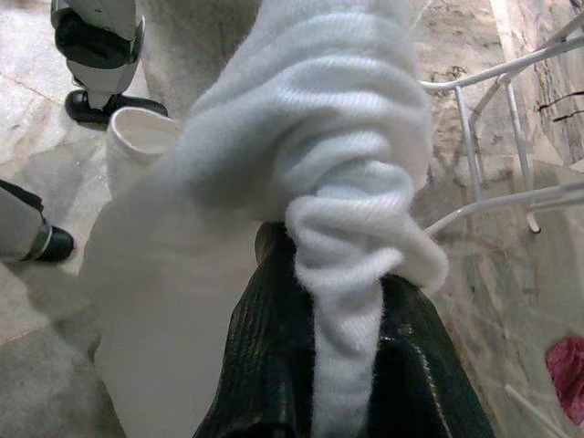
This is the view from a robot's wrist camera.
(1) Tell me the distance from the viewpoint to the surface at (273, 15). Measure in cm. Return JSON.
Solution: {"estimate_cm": 7.5}
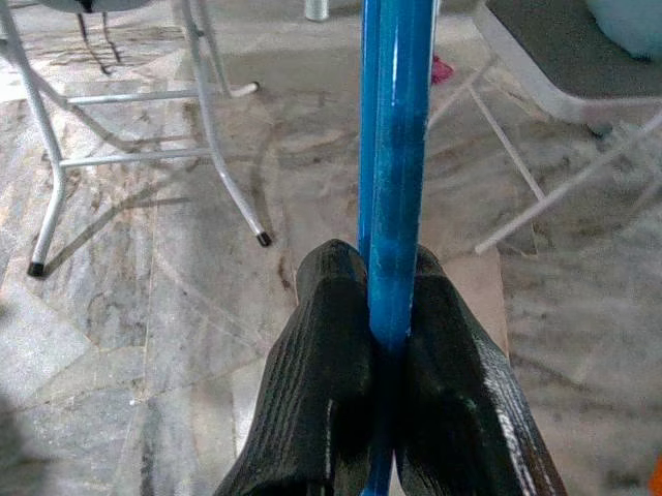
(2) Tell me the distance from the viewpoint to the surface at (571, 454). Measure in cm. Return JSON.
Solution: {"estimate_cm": 77.5}
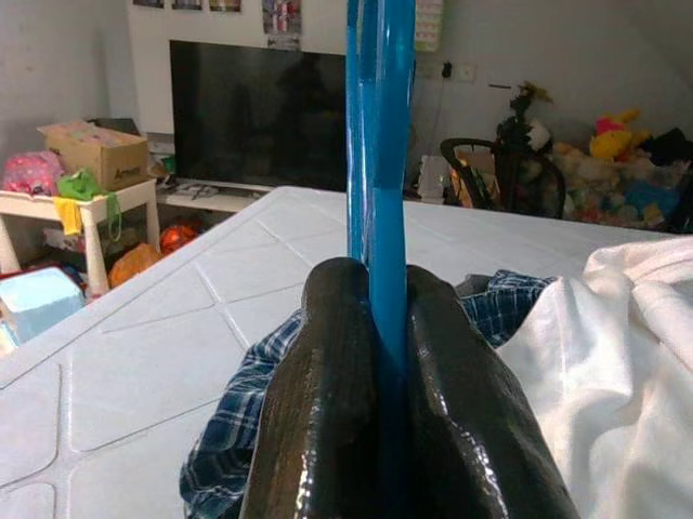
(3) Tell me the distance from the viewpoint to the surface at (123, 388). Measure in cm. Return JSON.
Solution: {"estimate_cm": 27.3}
